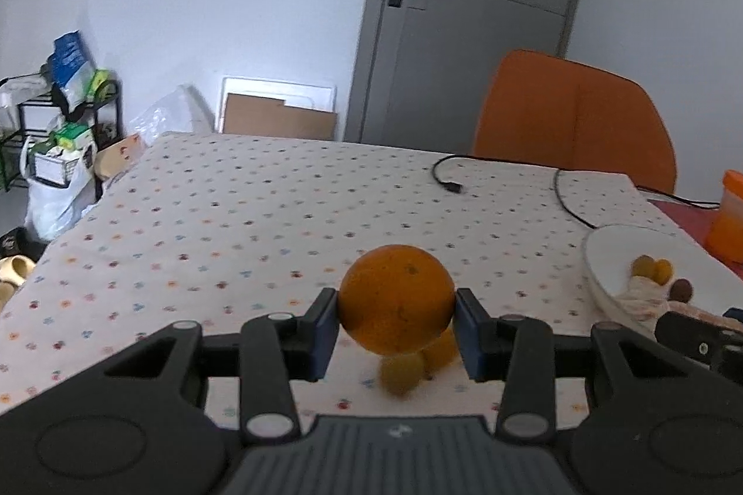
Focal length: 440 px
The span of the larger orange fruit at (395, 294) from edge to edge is 1.5 in.
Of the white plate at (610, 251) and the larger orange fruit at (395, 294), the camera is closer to the larger orange fruit.
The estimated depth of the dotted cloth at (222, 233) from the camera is 13.5 in.
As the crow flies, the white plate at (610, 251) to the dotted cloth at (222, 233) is 13.8 in.
